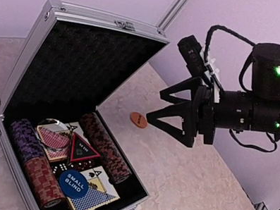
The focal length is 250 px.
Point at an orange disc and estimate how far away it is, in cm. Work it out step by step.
Pixel: (138, 120)
Opposite edges: (132, 112), (146, 127)
Span in the image = √((146 − 132)² + (127 − 112)²) = 21 px
Real span ≈ 5.1 cm
Depth = focal length × real span / span in the image = 250 × 5.1 / 21 = 60.7 cm
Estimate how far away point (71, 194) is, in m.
0.360
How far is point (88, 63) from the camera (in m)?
0.347
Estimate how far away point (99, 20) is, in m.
0.259
